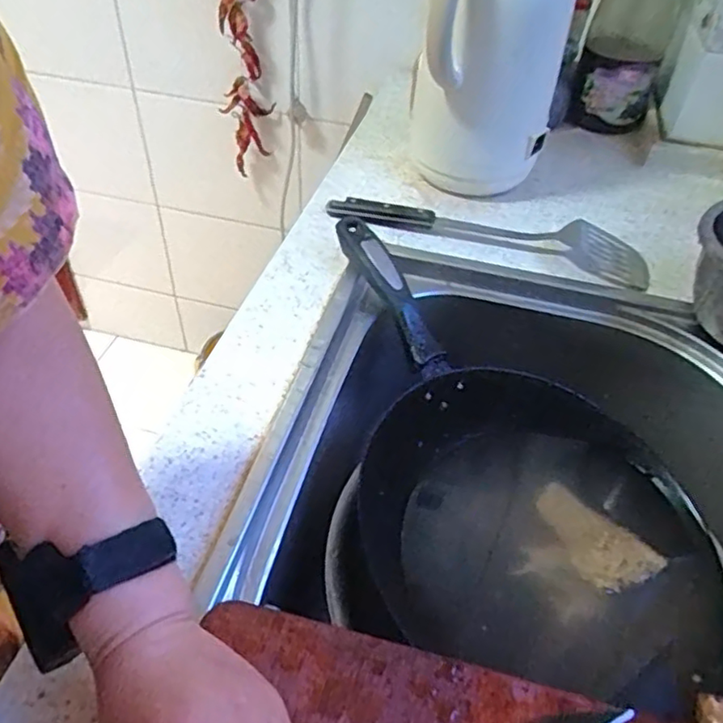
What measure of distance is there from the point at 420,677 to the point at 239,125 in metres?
0.987

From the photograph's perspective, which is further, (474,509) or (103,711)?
(474,509)

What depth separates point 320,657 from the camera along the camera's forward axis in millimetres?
339

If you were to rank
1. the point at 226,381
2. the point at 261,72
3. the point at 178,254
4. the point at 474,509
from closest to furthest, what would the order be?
the point at 226,381 < the point at 474,509 < the point at 261,72 < the point at 178,254

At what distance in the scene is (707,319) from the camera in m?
0.582

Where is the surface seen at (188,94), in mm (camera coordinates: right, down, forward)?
(-304, -469, 1091)

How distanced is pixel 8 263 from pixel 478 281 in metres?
0.476

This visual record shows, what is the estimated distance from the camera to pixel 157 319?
5.078 feet

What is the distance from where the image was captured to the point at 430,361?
0.577 metres

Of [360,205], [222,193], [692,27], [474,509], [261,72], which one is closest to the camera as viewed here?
[474,509]

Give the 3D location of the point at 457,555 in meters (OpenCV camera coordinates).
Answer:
(0.084, 0.170, 0.544)

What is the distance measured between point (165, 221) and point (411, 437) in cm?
98.8

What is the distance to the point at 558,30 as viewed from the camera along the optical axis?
24.41 inches

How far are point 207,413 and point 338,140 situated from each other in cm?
72.9

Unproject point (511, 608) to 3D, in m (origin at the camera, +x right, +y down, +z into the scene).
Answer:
(0.124, 0.204, 0.514)

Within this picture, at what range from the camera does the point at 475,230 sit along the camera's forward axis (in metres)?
0.674

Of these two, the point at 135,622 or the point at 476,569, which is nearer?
the point at 135,622

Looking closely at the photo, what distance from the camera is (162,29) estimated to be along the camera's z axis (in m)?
1.025

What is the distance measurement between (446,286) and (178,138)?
0.776m

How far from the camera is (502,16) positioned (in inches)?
23.77

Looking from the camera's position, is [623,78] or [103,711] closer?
[103,711]

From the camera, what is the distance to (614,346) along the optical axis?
622 mm

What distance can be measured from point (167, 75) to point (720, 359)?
980 millimetres
